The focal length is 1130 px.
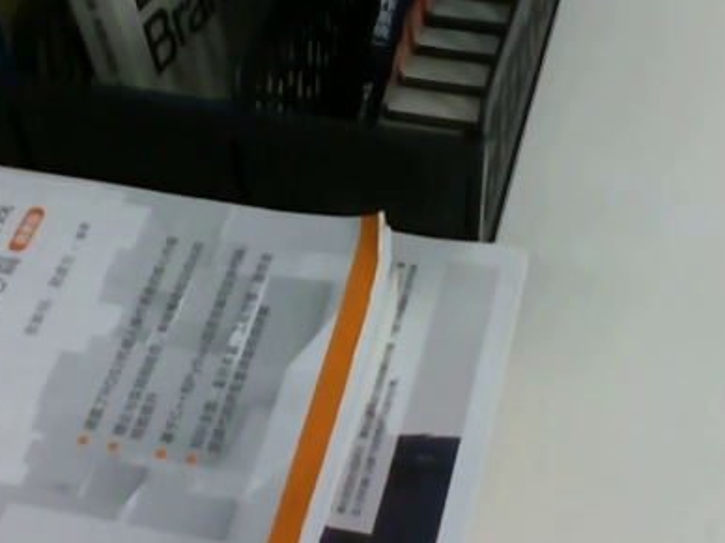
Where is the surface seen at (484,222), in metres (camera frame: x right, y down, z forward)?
(0.043, -0.017, 0.399)

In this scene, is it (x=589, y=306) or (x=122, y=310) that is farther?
(x=589, y=306)

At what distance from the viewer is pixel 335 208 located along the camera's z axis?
39.6cm

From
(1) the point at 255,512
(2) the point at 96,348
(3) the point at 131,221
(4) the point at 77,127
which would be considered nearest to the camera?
(1) the point at 255,512

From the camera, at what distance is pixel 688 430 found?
1.296 ft

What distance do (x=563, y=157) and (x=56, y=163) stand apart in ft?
0.687

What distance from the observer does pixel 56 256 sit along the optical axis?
0.352m

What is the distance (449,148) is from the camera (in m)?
0.364

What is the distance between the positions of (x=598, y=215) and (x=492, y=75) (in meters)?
0.122

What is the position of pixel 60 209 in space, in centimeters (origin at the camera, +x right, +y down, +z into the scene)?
(-9.6, -1.9, 36.6)

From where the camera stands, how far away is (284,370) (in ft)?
1.056

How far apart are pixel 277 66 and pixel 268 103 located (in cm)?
1.5

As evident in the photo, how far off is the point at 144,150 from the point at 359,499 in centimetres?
15.0

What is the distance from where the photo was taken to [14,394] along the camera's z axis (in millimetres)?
318

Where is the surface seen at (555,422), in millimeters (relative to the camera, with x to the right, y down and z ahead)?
(69, 54, 398)

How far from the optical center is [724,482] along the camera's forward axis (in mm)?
380

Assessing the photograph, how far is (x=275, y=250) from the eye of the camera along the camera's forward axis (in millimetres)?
353

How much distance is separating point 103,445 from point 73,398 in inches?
0.75

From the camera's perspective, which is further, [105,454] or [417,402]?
[417,402]

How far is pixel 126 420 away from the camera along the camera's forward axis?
31.1 cm

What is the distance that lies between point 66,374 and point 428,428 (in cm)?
10.8

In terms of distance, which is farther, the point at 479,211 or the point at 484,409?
the point at 479,211

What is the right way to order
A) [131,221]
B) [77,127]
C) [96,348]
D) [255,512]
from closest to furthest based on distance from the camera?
[255,512] < [96,348] < [131,221] < [77,127]
